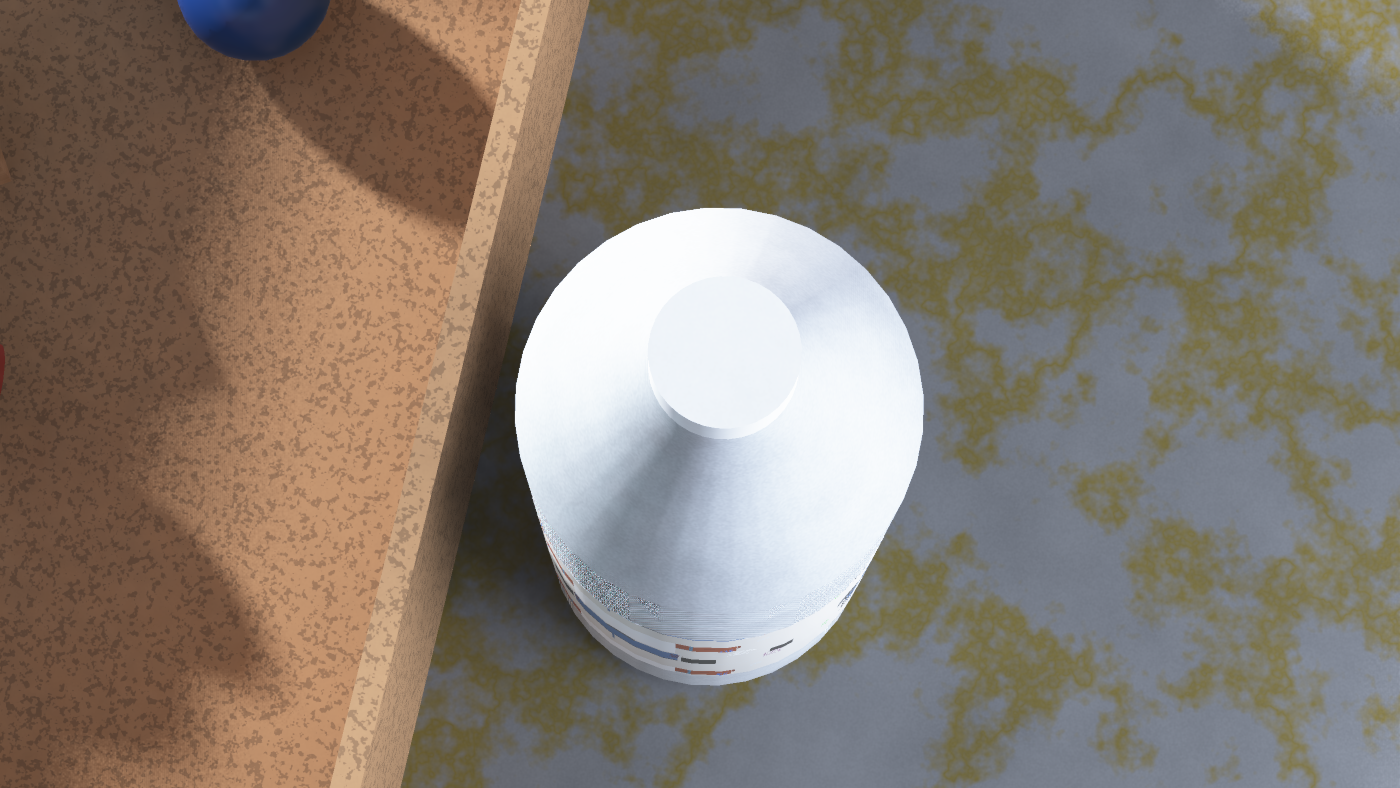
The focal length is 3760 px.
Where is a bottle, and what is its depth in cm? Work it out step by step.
Location: (716, 439)
Endpoints: (535, 504), (919, 376)
Span in the image = sqrt((919 - 535)^2 + (504 - 376)^2) = 405 px
True span: about 8.7 cm
Distance from the camera = focal length * true span / span in the image = 3760 * 8.7 / 405 = 80.8 cm
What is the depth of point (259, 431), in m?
1.04
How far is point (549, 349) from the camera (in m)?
0.80
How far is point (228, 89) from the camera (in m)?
1.05
